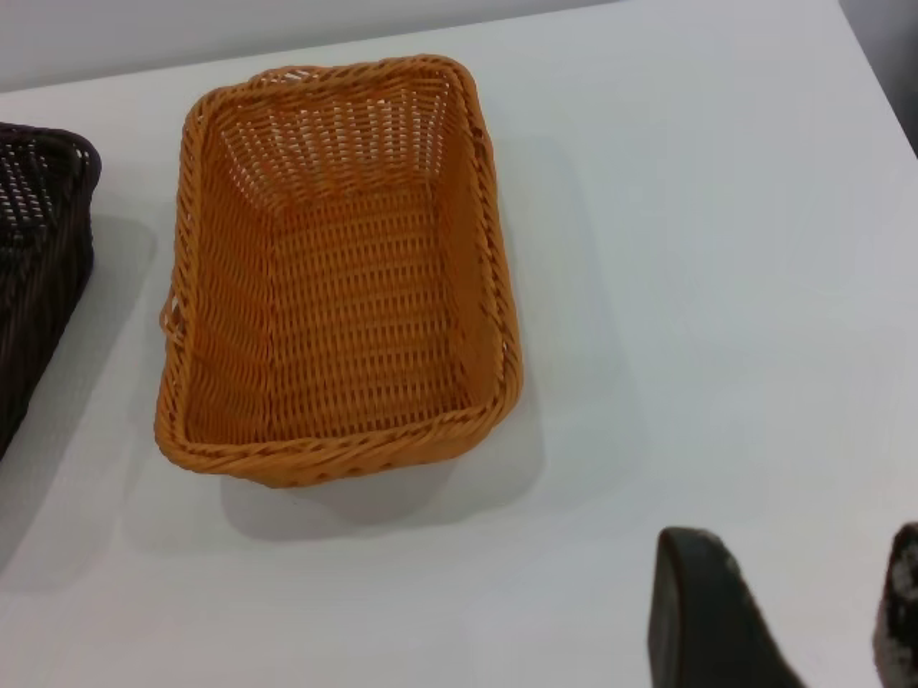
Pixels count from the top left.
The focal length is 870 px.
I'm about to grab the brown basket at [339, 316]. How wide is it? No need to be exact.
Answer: approx. 8 inches
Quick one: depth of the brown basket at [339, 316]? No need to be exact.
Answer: approx. 23 inches
